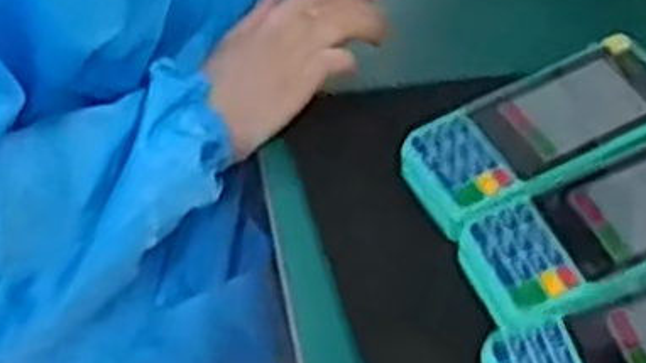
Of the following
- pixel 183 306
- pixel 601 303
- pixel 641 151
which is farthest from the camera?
pixel 183 306

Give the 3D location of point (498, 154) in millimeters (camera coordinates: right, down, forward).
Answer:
(91, -14, 607)

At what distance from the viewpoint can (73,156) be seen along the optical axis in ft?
2.071

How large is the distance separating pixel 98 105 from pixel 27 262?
0.304 feet

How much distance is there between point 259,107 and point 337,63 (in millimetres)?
53

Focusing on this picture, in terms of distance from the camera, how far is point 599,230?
1.822 feet

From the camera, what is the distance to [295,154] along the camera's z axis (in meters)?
0.685

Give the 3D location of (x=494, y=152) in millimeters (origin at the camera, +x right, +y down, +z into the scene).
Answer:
(90, -15, 609)

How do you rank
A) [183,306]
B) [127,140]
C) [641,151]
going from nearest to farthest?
[641,151], [127,140], [183,306]

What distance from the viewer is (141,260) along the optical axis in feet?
2.168

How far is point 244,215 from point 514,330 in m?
0.237

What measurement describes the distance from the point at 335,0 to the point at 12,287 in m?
0.249

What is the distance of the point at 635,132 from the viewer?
59.4cm

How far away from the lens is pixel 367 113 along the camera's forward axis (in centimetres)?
66.4

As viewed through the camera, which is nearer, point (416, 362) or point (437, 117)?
point (416, 362)

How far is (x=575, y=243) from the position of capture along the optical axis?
0.556 meters

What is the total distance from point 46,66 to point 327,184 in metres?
0.167

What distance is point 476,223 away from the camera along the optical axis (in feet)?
1.898

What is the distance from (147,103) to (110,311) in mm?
125

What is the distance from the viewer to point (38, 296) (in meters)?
0.630

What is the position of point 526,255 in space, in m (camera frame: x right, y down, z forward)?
(0.098, 0.036, 0.555)

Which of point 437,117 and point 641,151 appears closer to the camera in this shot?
point 641,151
